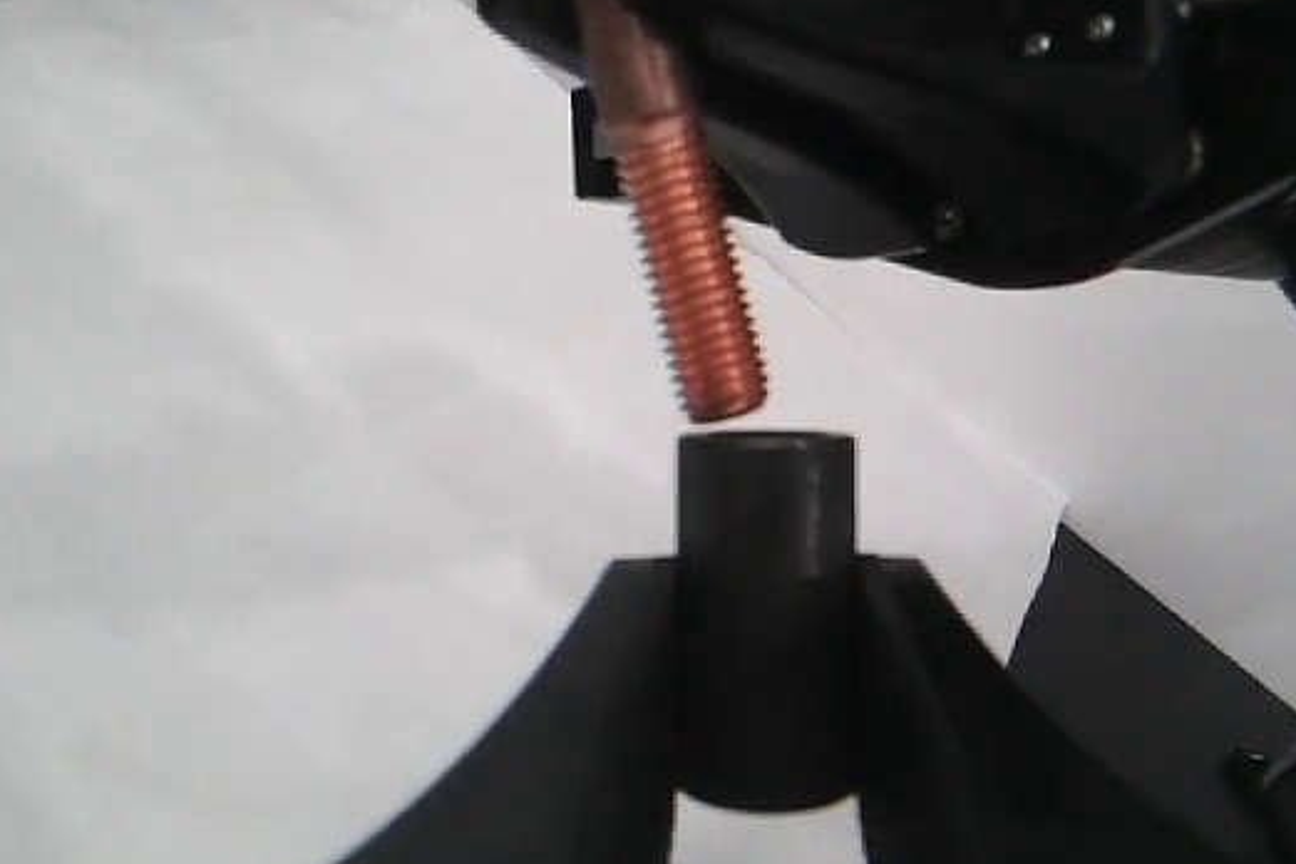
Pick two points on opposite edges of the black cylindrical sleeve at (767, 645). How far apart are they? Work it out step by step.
Physical size ≈ 3.2 cm
Edges: (767, 433), (767, 810)
Size in pixels = 810 − 433 = 377 px
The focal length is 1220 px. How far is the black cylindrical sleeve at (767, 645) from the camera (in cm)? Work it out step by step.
Depth = focal length × physical size / size in pixels = 1220 × 3.2 / 377 = 10.4 cm
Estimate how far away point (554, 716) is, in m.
0.086
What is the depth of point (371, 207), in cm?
60.8
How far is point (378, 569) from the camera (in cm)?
45.0
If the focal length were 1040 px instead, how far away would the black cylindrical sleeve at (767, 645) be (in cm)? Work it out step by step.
Depth = focal length × physical size / size in pixels = 1040 × 3.2 / 377 = 8.8 cm
